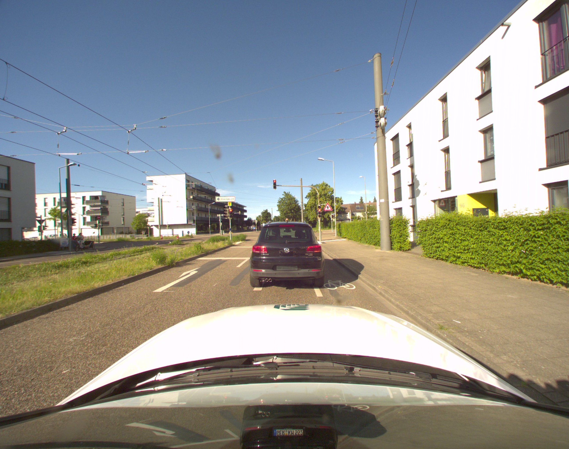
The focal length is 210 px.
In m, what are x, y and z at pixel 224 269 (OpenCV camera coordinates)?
(-2.24, 1.61, 7.47)

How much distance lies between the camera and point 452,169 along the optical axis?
1115cm

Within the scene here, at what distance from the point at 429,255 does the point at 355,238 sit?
27.6 ft

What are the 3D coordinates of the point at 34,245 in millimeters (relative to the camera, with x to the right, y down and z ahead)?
(-22367, 1973, 18727)

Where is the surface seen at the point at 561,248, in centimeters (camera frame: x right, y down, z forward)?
(529, 49, 413)

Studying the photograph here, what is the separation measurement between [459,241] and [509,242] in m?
1.47

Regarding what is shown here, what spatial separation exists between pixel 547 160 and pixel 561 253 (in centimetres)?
540

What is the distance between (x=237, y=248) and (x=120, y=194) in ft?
232

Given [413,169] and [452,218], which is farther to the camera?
[413,169]

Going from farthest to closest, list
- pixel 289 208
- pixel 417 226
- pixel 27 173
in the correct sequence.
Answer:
pixel 289 208
pixel 27 173
pixel 417 226

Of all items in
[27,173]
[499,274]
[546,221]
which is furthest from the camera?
[27,173]

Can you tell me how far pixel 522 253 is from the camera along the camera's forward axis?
15.9 ft

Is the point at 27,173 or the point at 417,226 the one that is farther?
the point at 27,173

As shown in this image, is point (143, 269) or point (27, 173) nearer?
point (143, 269)

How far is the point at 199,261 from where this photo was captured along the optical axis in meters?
9.47

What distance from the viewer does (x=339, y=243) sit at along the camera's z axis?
15.7m

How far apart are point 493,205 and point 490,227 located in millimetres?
6781

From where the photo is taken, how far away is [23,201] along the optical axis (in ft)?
69.1

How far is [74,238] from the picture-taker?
19.9m

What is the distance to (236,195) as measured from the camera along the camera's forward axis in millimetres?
19810

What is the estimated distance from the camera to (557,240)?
417 centimetres

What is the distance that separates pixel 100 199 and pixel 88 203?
3.01m

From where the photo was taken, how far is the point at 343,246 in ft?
44.7
